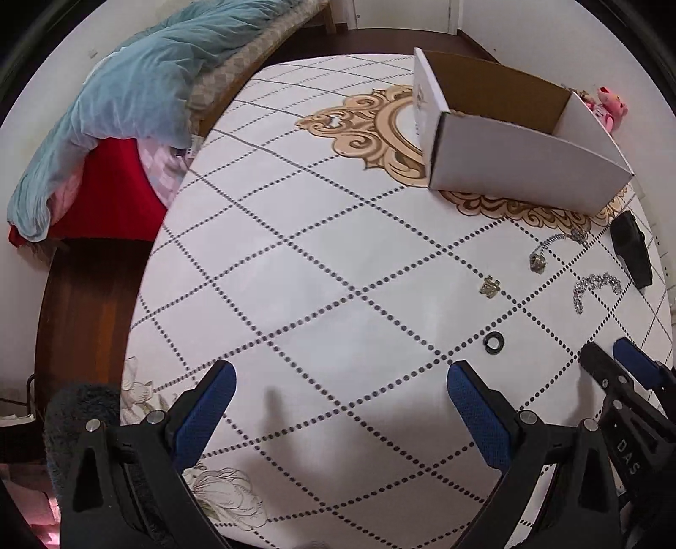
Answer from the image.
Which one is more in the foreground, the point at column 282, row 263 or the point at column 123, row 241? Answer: point at column 282, row 263
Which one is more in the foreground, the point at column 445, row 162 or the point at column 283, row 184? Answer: point at column 445, row 162
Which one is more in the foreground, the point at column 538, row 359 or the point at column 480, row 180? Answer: point at column 538, row 359
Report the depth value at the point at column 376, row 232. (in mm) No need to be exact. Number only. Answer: 166
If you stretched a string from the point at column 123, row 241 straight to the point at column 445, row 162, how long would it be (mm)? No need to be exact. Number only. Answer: 1170
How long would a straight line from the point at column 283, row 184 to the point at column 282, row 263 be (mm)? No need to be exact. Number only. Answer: 70
